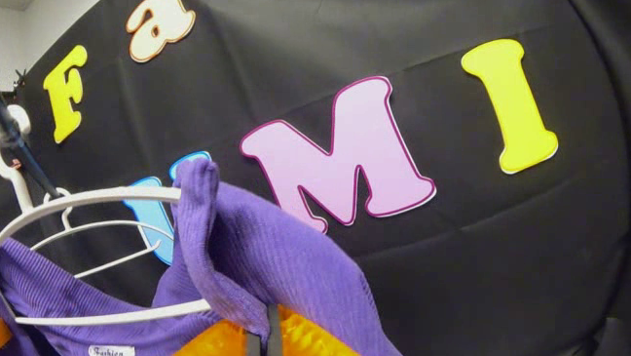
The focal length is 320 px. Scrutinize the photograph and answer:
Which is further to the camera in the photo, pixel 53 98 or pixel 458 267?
pixel 53 98

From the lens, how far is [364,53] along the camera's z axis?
0.575 meters

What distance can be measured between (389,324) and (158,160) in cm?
70.6

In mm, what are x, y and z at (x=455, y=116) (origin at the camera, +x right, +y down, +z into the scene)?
(274, -128, 551)

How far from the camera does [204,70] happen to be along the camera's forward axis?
0.653m

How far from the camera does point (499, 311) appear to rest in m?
0.573

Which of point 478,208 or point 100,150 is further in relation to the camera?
point 100,150

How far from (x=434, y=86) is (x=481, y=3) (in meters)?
0.270

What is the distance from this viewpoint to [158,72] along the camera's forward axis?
681mm

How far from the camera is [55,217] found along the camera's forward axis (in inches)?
31.49

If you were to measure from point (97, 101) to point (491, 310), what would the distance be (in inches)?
48.27

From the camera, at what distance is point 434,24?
53.9 cm

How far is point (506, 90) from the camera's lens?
0.521 m

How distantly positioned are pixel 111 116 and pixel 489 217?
98.4 cm

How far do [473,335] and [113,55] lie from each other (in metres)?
1.298

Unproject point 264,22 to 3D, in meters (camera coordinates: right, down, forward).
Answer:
(-0.102, -0.392, 0.612)

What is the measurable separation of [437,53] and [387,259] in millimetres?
474

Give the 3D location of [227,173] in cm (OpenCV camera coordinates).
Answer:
(-19.0, -1.1, 65.8)

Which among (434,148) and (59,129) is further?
(59,129)

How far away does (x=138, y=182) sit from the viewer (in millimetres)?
720

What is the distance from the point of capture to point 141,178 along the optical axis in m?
0.718
